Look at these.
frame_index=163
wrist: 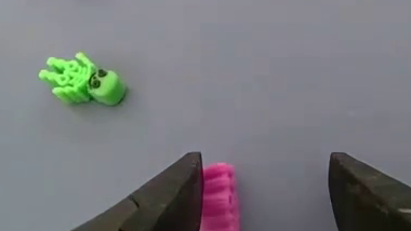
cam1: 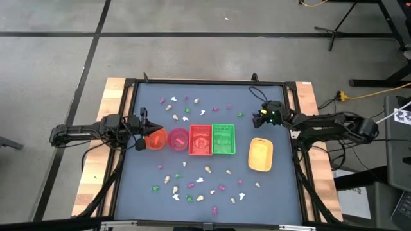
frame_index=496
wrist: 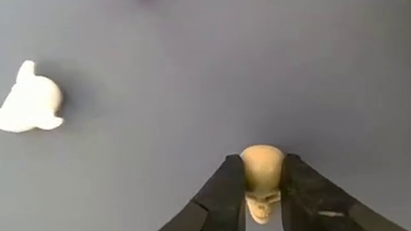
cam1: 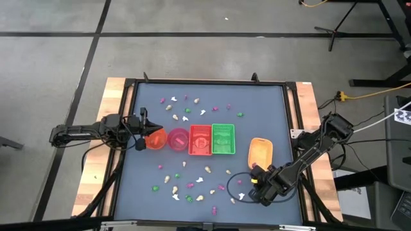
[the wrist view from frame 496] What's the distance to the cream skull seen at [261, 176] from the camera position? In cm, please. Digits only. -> 10.1
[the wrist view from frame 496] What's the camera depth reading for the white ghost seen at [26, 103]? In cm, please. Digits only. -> 12.4
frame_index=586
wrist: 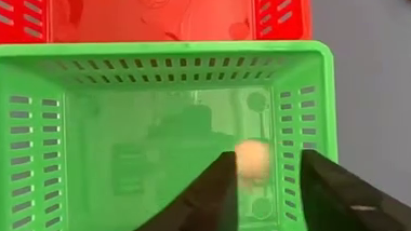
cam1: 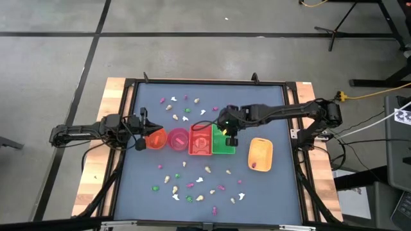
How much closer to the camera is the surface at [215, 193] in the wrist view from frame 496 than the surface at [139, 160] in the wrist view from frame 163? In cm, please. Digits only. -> 5.6
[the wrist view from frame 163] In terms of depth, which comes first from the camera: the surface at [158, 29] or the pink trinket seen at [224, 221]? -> pink trinket seen at [224, 221]
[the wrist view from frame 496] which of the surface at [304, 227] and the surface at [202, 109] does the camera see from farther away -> surface at [202, 109]
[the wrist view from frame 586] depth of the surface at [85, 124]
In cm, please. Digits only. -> 20.8
